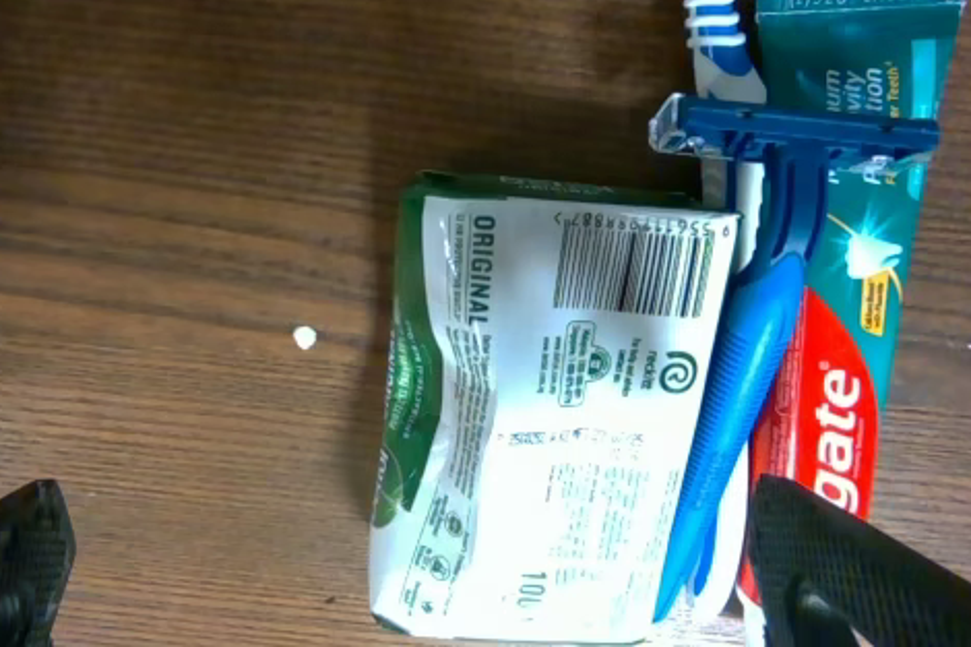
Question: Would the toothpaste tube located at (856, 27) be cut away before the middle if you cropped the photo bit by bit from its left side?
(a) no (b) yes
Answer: (a)

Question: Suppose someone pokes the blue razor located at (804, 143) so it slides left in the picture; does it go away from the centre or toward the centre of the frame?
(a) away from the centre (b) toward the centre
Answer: (b)

